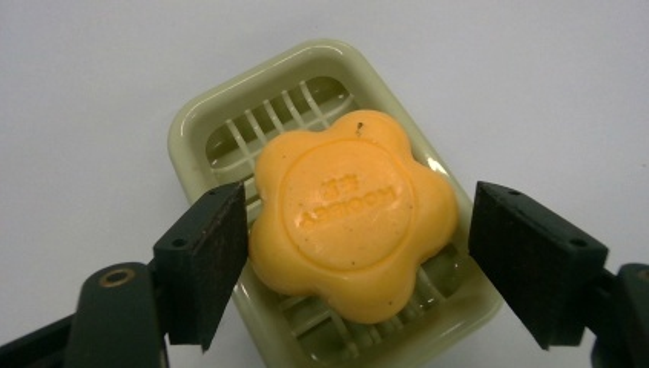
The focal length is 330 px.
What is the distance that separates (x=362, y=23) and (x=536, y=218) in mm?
139

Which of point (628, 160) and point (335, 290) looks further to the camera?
point (628, 160)

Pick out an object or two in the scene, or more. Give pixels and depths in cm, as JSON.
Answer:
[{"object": "pale green soap dish", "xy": [230, 115], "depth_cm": 13.6}]

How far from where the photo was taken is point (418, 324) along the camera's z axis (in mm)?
109

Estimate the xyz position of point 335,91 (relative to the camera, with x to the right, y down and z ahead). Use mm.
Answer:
(5, -40, 144)

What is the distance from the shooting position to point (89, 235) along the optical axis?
0.485 ft

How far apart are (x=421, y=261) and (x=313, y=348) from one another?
0.170ft

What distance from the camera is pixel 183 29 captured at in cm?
17.9

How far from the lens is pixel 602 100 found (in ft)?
0.510

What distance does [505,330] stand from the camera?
12.9 centimetres

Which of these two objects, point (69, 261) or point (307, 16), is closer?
point (69, 261)

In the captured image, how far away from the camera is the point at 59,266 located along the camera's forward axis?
0.145 metres

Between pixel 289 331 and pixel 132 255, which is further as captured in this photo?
pixel 132 255

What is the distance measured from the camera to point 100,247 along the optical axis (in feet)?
0.480

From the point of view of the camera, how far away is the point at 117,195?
0.153m

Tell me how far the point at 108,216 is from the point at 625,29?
0.266m

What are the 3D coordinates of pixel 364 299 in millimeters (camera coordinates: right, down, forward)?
(11, 31, 89)

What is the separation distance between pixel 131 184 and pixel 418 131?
5.11 inches
